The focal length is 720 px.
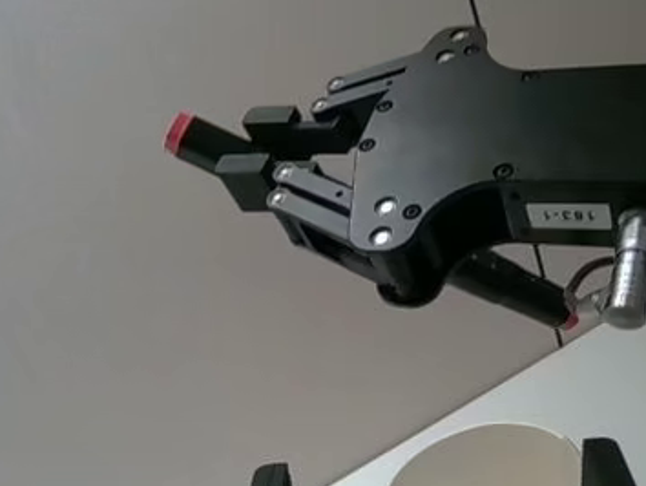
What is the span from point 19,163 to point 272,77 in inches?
6.36

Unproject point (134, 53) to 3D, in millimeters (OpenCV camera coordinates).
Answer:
(-113, -114, 448)

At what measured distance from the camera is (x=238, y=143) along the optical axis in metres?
0.24

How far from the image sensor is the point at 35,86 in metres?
0.43

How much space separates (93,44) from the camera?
17.29 inches

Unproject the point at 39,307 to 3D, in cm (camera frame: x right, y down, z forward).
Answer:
(-16.7, 3.8, 44.9)

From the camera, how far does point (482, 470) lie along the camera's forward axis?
0.34m

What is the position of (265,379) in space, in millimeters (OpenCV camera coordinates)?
(-39, 95, 509)

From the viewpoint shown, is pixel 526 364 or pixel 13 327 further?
pixel 526 364

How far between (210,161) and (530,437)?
192 mm

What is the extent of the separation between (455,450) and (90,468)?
252 mm

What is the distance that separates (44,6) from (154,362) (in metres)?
0.22

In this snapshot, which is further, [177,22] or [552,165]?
[177,22]

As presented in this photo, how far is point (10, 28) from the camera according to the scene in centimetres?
42.2

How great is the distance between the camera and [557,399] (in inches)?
20.91

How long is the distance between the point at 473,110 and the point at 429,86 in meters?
0.02

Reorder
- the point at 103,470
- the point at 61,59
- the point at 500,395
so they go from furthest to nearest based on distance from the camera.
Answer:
the point at 500,395, the point at 103,470, the point at 61,59

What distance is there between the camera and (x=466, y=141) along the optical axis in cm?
18.6

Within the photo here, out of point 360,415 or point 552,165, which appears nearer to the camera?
point 552,165

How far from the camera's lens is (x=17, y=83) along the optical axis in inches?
16.83

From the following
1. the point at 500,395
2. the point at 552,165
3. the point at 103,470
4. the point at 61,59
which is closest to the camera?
the point at 552,165

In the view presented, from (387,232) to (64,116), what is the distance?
0.32m

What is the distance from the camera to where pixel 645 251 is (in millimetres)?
148
